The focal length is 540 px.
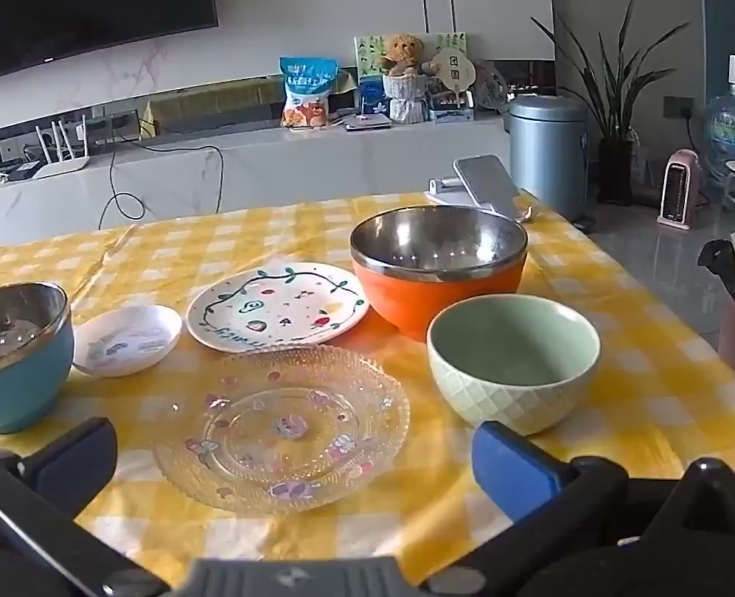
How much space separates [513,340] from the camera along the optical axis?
33.8 cm

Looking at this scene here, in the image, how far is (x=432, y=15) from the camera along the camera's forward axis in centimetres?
172.9

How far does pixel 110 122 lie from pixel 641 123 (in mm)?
2060

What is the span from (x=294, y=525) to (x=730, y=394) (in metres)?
0.288

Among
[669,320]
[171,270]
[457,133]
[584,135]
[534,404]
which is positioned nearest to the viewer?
[534,404]

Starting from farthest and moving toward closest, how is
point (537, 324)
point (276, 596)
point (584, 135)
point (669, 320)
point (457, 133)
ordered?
point (457, 133), point (584, 135), point (669, 320), point (537, 324), point (276, 596)

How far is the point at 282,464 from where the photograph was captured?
28.7cm

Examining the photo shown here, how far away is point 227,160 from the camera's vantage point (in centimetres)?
162.7

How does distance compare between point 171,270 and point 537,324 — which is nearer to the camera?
point 537,324

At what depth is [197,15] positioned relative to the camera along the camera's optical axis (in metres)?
1.546

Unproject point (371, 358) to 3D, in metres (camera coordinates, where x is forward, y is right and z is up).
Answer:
(0.383, 0.003, -0.041)

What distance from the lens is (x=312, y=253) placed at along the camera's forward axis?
556 millimetres

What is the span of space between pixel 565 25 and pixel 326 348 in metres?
1.918

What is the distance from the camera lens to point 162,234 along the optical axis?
64.0 cm

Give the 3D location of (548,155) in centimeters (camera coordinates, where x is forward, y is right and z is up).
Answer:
(152.4, 53.8, 41.0)

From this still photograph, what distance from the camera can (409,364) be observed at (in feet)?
1.224

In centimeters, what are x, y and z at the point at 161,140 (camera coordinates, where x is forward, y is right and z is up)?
(175.2, -69.5, 54.6)

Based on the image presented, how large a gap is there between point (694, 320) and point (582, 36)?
1213mm

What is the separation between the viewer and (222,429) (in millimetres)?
313

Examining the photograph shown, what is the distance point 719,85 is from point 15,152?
288.6 centimetres

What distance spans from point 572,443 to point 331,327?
195 mm

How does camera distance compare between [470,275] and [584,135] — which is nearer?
[470,275]

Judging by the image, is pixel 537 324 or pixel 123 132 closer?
pixel 537 324
